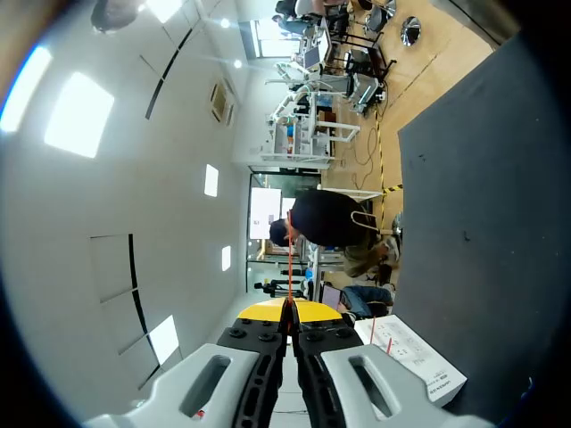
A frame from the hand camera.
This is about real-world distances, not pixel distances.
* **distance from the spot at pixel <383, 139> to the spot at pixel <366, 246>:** 1.30 m
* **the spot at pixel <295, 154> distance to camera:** 4.24 m
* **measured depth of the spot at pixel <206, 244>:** 3.49 m
